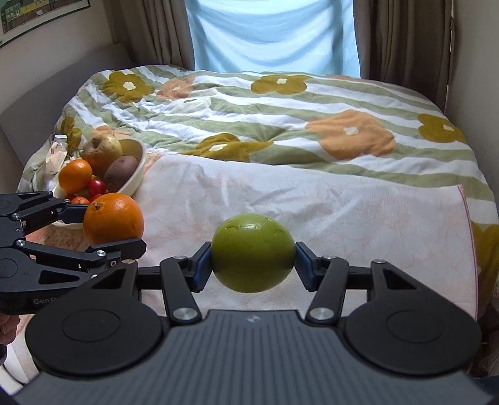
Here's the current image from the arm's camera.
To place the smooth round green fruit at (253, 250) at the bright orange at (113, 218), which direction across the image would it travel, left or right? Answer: left
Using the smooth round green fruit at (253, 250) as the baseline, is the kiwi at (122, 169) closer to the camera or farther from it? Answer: farther
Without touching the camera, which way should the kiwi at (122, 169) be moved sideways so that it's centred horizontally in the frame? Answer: right
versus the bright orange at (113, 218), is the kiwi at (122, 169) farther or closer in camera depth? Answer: farther
